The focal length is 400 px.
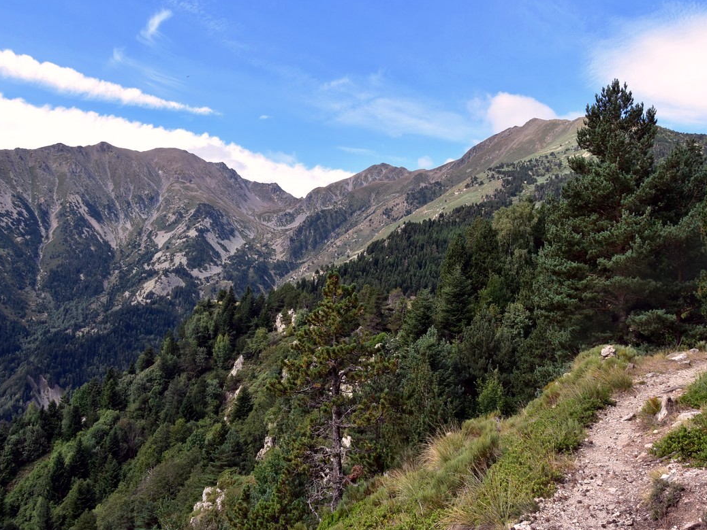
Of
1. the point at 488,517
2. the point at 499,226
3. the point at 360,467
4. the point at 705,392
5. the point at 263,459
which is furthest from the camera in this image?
the point at 499,226

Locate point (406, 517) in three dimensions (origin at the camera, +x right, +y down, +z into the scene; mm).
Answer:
(1093, 5202, 8366)

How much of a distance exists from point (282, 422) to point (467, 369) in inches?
761

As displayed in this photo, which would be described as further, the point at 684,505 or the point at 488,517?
the point at 488,517

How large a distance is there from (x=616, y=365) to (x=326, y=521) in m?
10.2

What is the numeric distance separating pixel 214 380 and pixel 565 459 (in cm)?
6772

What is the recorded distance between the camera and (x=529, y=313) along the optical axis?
31.9 m

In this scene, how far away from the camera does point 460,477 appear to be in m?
9.10

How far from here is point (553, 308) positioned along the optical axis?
71.4 ft

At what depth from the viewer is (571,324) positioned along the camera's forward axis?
21.8 metres

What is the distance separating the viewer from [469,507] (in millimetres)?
7564

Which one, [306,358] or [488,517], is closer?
[488,517]

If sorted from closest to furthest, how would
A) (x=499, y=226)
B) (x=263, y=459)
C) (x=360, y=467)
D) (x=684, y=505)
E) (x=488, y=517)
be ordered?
(x=684, y=505) < (x=488, y=517) < (x=360, y=467) < (x=263, y=459) < (x=499, y=226)

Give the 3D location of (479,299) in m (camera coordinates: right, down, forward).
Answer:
(13.06, 3.54, 41.60)

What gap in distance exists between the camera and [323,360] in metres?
17.8

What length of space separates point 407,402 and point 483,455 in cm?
1110

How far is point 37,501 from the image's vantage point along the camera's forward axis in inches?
2193

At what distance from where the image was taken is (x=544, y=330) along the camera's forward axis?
24611mm

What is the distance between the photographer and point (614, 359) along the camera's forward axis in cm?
1341

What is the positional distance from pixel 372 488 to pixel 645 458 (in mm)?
7179

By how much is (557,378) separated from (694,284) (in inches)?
344

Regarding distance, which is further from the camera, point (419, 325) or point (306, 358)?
point (419, 325)

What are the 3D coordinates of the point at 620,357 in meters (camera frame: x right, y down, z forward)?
(9.09, 3.16, 13.78)
